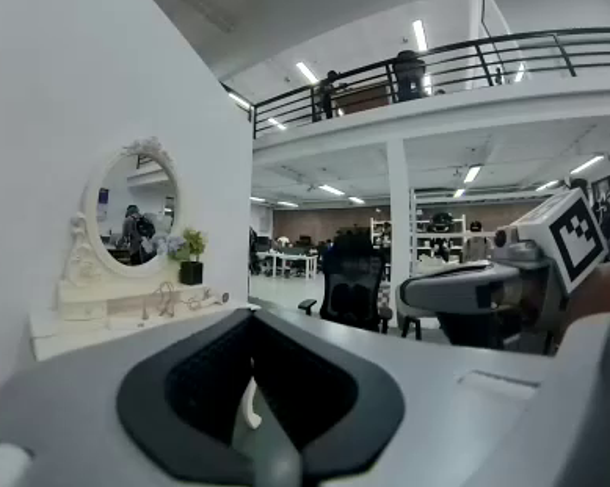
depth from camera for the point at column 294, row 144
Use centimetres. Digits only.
384.3

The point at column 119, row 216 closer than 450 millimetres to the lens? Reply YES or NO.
NO

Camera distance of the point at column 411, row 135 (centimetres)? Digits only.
288.8

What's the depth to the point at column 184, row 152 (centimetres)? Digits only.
121.6

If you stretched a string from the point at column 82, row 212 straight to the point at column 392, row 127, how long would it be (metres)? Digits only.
3.487

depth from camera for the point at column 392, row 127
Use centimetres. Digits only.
300.4

